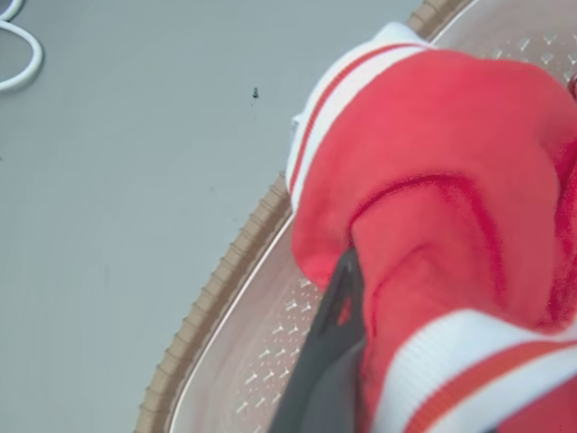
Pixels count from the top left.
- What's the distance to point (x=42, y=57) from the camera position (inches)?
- Looks like 19.2 in.
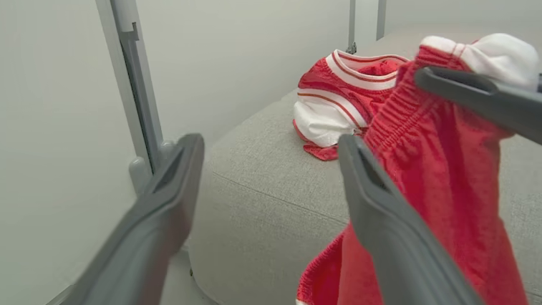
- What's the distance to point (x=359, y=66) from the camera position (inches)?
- Looks like 17.5 in.
